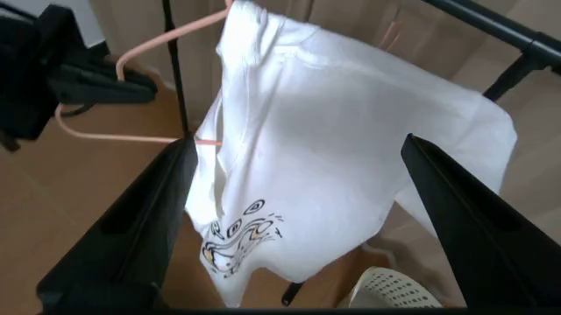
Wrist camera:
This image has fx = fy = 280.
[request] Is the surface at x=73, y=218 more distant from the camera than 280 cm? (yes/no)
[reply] no
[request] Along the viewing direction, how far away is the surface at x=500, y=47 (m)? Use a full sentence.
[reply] The surface at x=500, y=47 sits 0.569 m from the camera.
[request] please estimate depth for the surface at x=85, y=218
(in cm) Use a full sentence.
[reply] From the viewpoint of this photo, the surface at x=85, y=218 is 120.0 cm away.
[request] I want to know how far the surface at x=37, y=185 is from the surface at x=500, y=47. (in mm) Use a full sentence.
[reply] Taking depth into account, the surface at x=37, y=185 and the surface at x=500, y=47 are 1691 mm apart.
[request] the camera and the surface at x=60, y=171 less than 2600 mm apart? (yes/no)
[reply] yes
